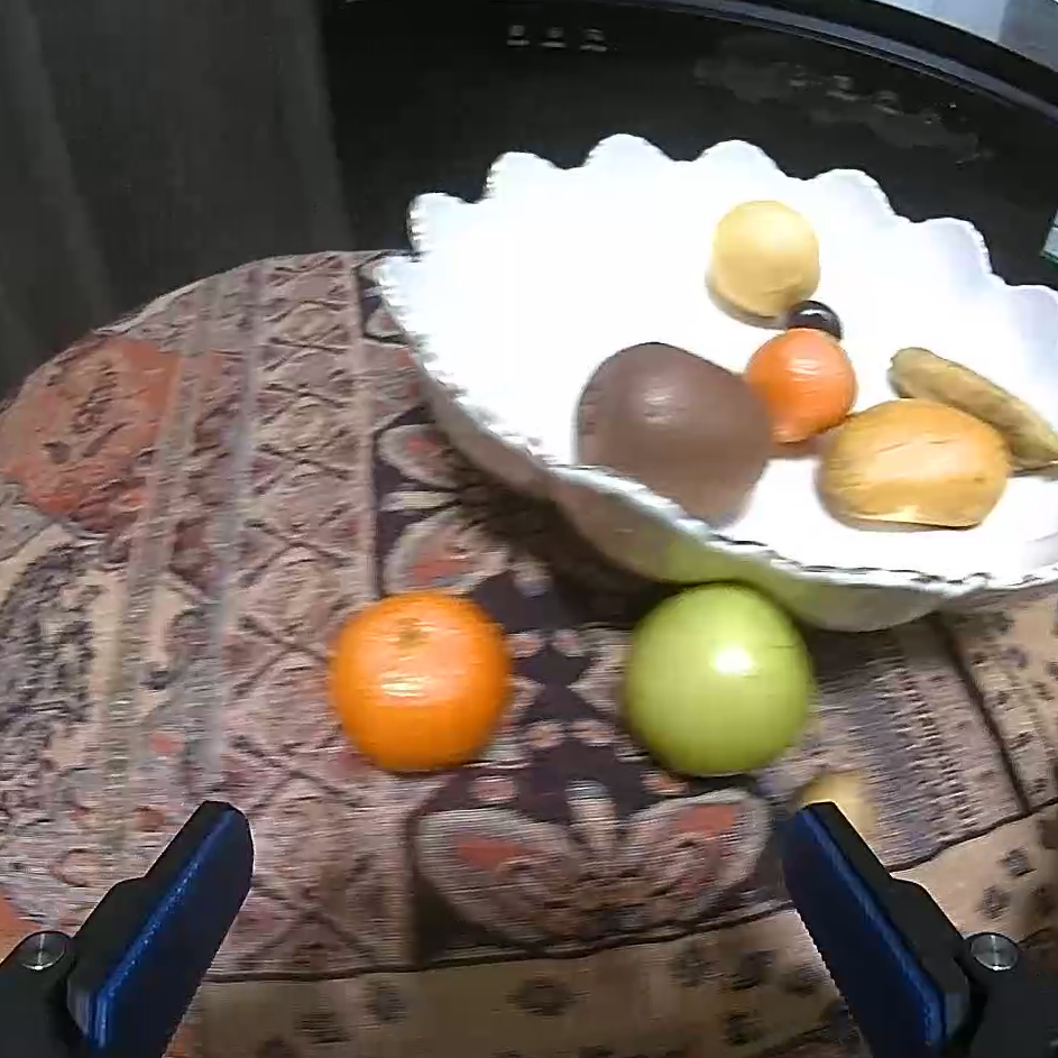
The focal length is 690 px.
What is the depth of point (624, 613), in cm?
21.0
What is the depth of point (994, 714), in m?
0.183
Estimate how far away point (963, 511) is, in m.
0.199
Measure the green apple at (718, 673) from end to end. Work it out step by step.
Real size ≈ 4.7 cm
Edges: (718, 583), (718, 775)
Size in pixels = 775 - 583 = 192 px
